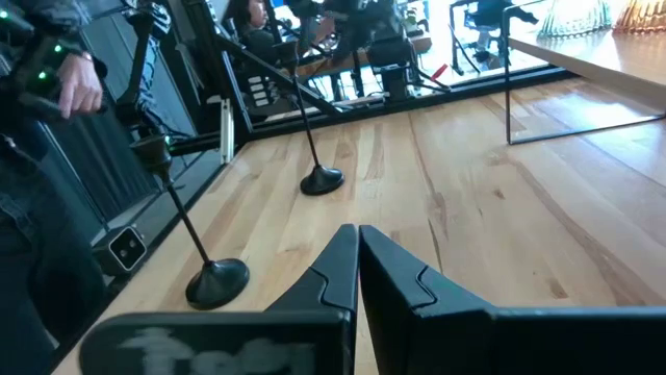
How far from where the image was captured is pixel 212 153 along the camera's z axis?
2.581 feet

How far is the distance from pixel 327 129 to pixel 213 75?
27.4 centimetres

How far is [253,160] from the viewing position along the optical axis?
673mm

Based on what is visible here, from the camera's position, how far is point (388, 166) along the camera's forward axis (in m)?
0.516

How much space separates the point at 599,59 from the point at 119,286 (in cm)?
53.3

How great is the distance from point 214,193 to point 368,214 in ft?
0.985

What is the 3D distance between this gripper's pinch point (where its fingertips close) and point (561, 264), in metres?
0.256

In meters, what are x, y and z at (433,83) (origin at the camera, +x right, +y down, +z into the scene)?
(0.225, -0.228, 0.743)

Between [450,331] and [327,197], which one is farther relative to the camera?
[327,197]

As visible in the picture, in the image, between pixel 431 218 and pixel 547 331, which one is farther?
pixel 431 218

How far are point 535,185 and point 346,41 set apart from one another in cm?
32.4

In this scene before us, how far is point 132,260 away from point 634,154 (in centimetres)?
61.9

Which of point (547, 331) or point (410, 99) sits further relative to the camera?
point (410, 99)

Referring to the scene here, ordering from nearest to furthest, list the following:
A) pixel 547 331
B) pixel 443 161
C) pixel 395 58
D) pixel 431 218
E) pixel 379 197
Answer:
pixel 547 331 → pixel 431 218 → pixel 379 197 → pixel 443 161 → pixel 395 58

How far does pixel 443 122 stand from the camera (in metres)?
0.620

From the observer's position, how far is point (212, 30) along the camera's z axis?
0.681 metres

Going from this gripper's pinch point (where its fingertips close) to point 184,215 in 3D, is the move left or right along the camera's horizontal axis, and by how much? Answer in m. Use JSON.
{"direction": "left", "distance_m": 0.152}

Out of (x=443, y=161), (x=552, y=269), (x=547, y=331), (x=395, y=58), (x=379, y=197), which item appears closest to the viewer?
(x=547, y=331)

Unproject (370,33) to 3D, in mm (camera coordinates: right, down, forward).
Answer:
(60, -232, 508)

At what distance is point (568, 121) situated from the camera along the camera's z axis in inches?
19.96

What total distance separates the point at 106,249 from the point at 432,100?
0.628 meters

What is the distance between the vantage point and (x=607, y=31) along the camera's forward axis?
33.4 centimetres

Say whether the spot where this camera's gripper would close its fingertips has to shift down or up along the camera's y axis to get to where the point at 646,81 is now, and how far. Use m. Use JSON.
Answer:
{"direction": "up", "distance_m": 0.085}

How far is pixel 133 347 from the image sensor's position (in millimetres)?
33

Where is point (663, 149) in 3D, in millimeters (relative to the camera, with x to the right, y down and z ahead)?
(387, -44, 389)

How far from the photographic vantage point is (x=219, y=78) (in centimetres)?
73.4

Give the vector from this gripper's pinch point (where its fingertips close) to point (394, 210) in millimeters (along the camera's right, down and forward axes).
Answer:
(66, 10, 300)
